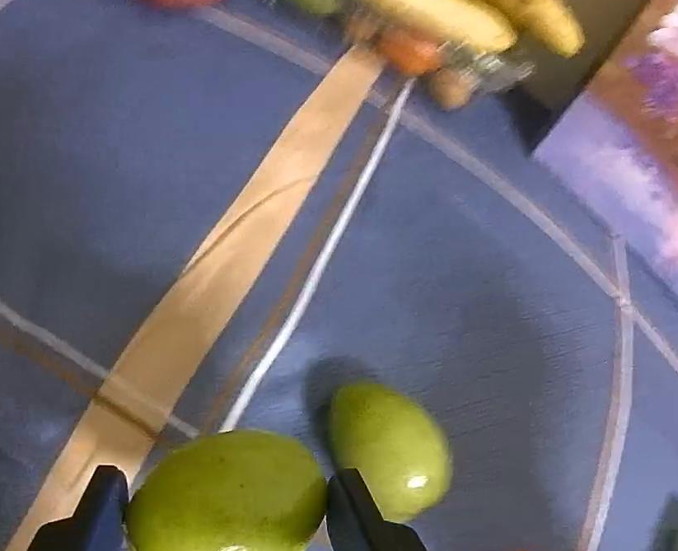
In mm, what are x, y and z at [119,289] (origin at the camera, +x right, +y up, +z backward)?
(-79, -4, -170)

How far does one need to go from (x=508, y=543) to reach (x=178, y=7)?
0.33 m

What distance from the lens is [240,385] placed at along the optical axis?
17.4 centimetres

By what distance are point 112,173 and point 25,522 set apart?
141 millimetres

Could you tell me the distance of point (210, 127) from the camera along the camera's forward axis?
0.747 feet

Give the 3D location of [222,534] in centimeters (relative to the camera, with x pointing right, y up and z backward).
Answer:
(-2.1, -5.0, -8.7)

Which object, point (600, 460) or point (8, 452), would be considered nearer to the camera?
point (8, 452)

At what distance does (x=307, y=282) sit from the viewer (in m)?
0.21

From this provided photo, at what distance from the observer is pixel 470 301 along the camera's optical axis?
244mm

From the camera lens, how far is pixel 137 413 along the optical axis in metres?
0.15

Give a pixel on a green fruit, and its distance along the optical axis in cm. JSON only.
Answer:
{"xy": [227, 516], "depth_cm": 8.9}

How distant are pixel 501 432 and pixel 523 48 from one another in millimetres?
255

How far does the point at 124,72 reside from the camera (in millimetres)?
226

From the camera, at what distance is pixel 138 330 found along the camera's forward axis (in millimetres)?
166

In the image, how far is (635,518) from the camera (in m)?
0.24

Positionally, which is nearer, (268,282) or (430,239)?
(268,282)

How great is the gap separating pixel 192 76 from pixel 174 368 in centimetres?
15.8

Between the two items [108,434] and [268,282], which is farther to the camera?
[268,282]
